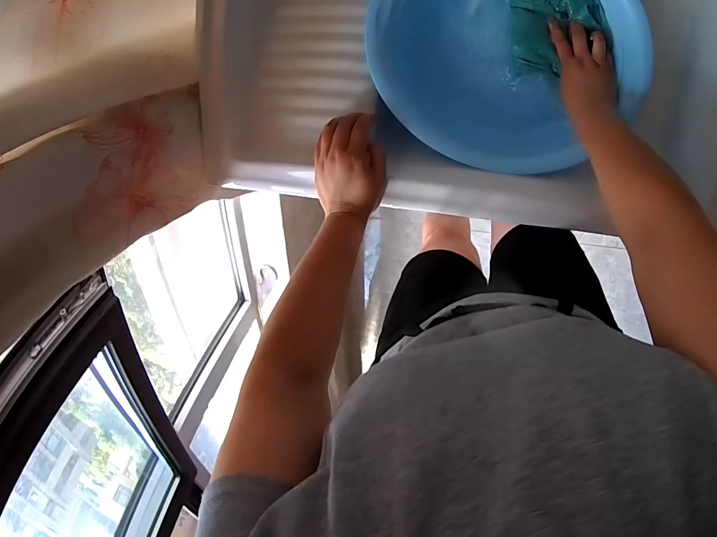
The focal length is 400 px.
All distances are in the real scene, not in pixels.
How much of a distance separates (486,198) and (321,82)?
11.37 inches

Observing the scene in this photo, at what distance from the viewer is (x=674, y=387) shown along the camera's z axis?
6.79 inches

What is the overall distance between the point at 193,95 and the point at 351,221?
29.1 centimetres

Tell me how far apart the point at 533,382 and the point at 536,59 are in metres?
0.475

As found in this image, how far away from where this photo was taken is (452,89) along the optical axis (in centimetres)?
51.4

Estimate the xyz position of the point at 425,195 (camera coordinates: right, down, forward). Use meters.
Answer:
(0.089, -0.097, 0.526)

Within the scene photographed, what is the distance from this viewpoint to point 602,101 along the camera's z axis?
408 mm

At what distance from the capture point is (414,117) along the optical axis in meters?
0.515

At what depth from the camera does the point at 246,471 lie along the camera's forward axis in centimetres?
26.6

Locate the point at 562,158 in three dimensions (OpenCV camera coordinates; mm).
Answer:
(304, -165, 536)

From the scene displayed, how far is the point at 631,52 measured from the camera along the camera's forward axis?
38.7 cm

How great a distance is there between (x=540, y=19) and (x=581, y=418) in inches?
21.23

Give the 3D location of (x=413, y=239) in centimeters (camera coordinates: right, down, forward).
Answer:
(19.5, -10.4, 142.7)

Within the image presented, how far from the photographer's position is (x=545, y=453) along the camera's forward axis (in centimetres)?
18.4

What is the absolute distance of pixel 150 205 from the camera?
412mm

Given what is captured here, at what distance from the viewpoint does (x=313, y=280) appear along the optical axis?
0.440m

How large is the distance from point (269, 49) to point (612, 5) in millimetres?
490
